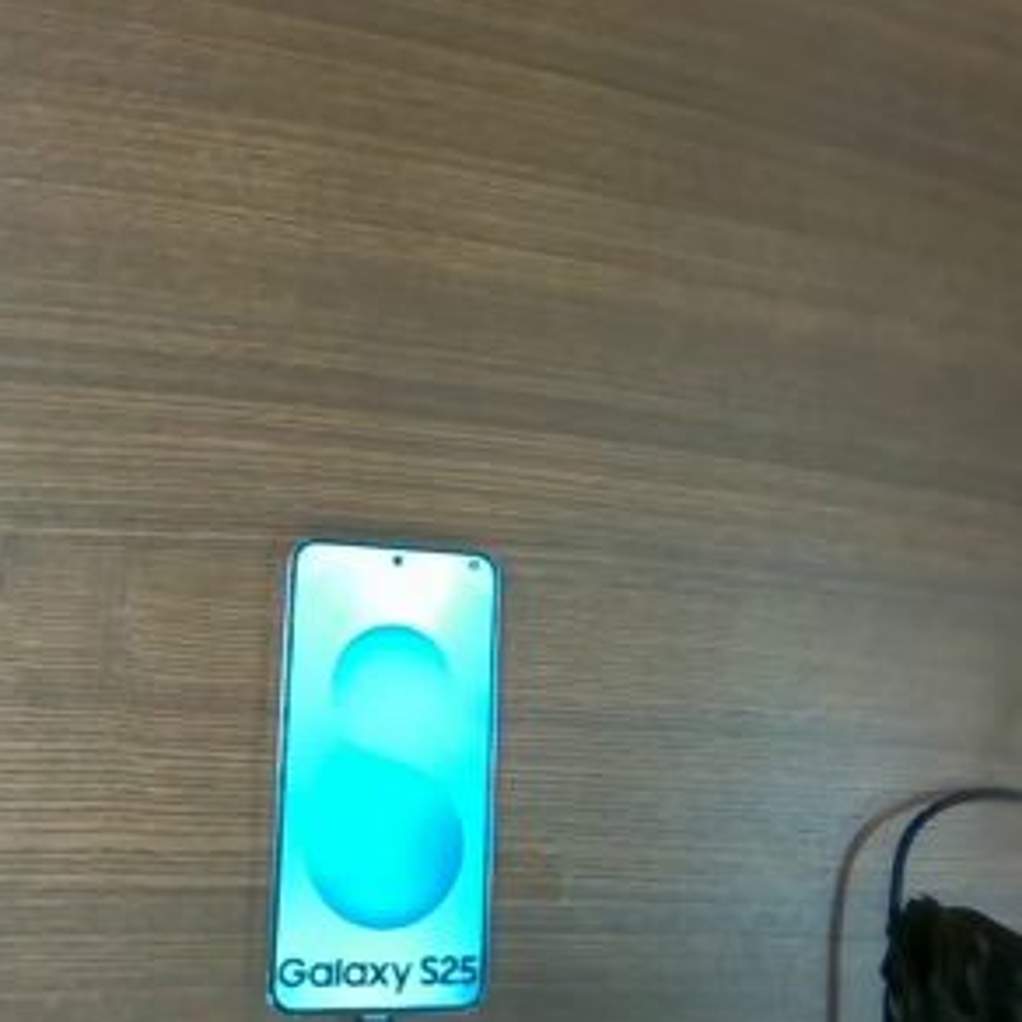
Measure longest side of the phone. 14.4 cm.
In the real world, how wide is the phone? 7.0 cm.
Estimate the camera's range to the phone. 35.6 cm.
